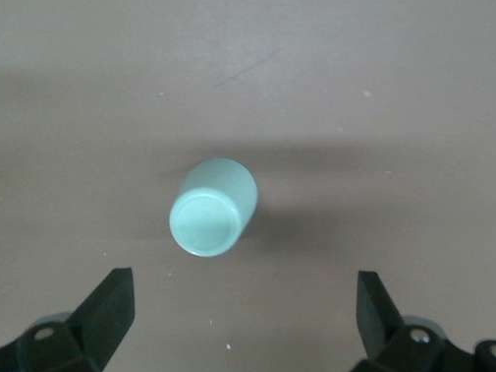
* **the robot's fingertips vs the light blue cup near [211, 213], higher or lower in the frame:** lower
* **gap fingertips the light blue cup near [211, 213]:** 5 in
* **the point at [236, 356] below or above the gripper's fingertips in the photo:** below
